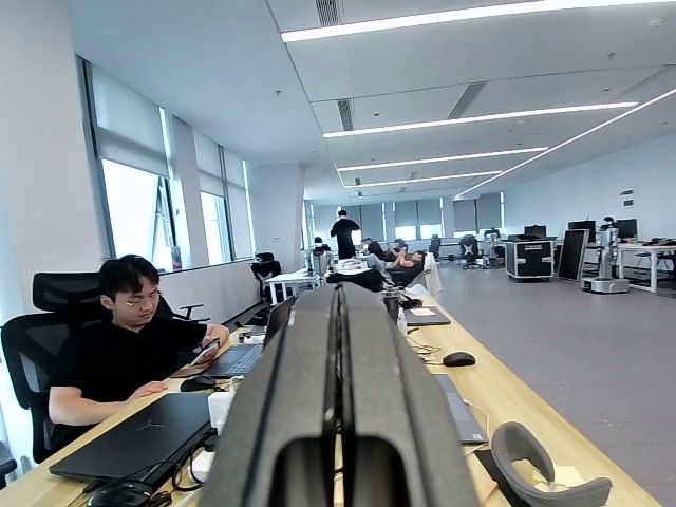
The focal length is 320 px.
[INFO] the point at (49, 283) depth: 46.8 inches
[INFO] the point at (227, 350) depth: 53.3 inches
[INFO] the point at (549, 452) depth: 24.4 inches
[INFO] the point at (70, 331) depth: 46.8 inches
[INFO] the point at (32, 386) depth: 41.6 inches
